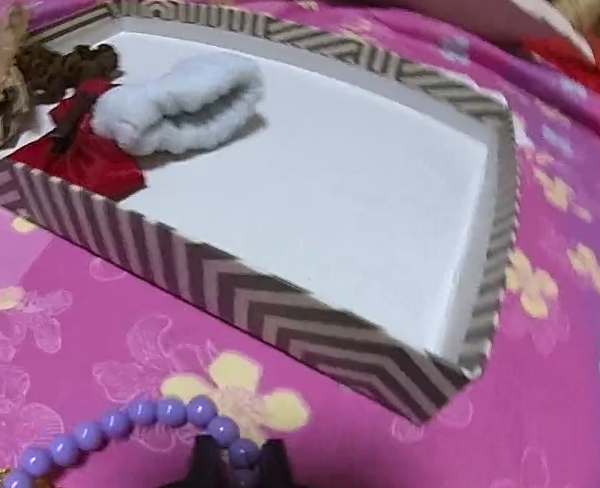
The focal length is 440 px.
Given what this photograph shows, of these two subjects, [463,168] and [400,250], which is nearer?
[400,250]

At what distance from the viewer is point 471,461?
130 millimetres

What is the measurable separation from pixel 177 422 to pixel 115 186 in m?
0.111

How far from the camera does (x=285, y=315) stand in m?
0.129

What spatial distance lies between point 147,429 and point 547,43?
2.409 feet

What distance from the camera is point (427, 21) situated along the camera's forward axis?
0.437 m

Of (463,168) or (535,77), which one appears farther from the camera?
(535,77)

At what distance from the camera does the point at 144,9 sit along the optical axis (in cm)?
32.6

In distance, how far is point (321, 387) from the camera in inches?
5.52

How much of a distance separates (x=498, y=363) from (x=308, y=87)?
0.706ft

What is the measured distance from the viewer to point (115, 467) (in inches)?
4.24

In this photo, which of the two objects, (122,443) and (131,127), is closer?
(122,443)

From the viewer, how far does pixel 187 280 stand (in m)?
0.140

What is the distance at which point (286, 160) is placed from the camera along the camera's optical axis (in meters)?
0.224

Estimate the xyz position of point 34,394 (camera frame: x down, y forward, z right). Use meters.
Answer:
(0.047, 0.118, -0.088)

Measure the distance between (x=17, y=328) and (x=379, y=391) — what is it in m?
0.132

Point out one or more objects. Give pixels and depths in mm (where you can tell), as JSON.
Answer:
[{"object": "purple bead bracelet", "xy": [124, 430]}, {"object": "striped box", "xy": [252, 295], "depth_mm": 128}]

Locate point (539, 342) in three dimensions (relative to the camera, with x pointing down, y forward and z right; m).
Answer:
(0.038, 0.175, 0.112)
